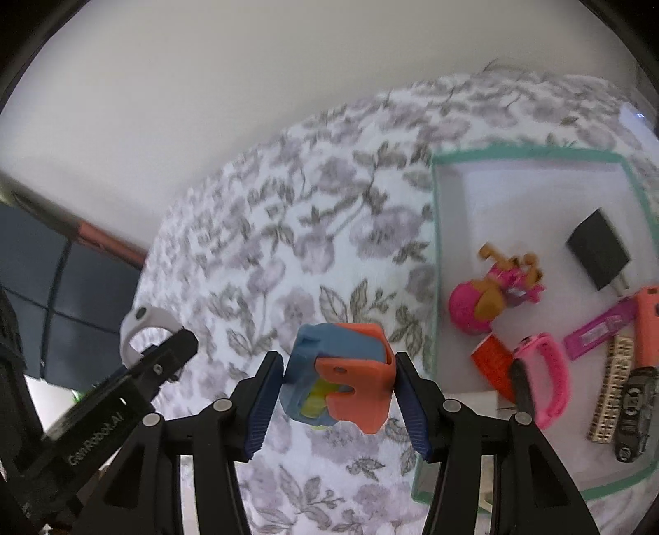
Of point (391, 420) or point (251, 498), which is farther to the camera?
point (251, 498)

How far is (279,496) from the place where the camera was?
0.20 meters

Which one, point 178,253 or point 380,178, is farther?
point 178,253

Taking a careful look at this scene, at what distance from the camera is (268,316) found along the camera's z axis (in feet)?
0.95

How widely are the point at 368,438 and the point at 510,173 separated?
0.28 m

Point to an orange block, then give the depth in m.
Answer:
(494, 361), 0.140 m

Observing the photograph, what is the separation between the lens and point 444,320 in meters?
0.19

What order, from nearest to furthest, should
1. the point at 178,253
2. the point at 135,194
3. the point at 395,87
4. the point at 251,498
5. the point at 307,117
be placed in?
the point at 251,498 < the point at 395,87 < the point at 307,117 < the point at 178,253 < the point at 135,194

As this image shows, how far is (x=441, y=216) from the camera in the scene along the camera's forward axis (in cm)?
21.4

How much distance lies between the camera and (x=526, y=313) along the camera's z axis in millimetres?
154

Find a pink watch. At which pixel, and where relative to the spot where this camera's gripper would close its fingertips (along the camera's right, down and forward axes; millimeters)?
(543, 378), offset (153, 28, 1)

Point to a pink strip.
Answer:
(597,329)

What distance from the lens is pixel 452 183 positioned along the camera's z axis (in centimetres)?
21.7

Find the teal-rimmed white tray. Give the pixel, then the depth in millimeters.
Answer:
(523, 154), 166 millimeters

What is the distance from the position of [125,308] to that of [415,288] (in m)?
1.69

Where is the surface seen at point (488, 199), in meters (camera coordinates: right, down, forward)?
(0.144, -0.084, 0.194)

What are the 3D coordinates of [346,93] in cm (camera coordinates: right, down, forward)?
(2.3, -36.7, 36.8)

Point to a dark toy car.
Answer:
(634, 411)

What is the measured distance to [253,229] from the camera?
366 mm

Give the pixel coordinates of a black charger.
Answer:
[597,248]

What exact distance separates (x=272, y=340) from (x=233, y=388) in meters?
0.09

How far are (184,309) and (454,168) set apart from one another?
46.9 centimetres

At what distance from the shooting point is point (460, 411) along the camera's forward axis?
0.07 metres
